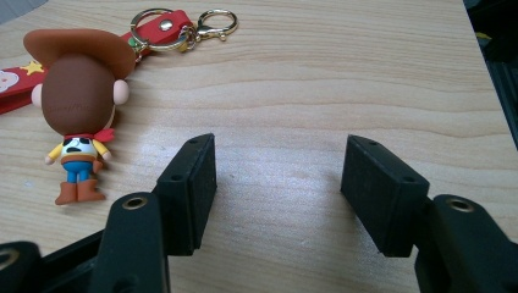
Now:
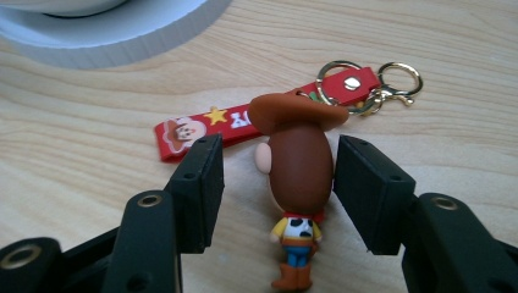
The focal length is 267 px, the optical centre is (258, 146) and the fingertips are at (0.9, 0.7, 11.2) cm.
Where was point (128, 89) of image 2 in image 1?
out of view
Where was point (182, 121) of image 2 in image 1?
out of view
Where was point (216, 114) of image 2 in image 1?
[34, 66]
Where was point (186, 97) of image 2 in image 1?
[14, 59]
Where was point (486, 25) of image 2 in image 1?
out of view
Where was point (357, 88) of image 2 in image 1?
[169, 28]
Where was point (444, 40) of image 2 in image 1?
out of view
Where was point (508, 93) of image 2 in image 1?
[310, 22]
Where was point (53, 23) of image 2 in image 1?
out of view
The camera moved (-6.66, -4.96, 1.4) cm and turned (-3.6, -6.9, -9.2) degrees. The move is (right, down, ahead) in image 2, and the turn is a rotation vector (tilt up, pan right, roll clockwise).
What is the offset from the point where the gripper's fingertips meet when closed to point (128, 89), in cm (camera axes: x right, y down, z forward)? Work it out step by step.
Match in image 1: out of view, so can't triangulate
Depth by eye ≈ 14.3 cm
Right of the camera = (x - centre x) × depth / focal length = (128 - 258) × 14.3 / 267 = -7.0 cm
Down from the camera = (y - centre y) × depth / focal length = (89 - 146) × 14.3 / 267 = -3.1 cm
Offset = (right, down, depth) - fingertips = (-7.0, -3.1, 14.3) - (0.9, 0.7, 11.2) = (-7.9, -3.8, 3.1) cm
Would the fingertips close on that exact spot? no
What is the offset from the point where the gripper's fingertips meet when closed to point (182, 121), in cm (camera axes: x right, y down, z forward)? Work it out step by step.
Match in image 1: out of view, so can't triangulate
Depth by eye ≈ 12.2 cm
Right of the camera = (x - centre x) × depth / focal length = (182 - 258) × 12.2 / 267 = -3.5 cm
Down from the camera = (y - centre y) × depth / focal length = (121 - 146) × 12.2 / 267 = -1.1 cm
Offset = (right, down, depth) - fingertips = (-3.5, -1.1, 12.2) - (0.9, 0.7, 11.2) = (-4.4, -1.8, 1.0) cm
Would the fingertips close on that exact spot? maybe
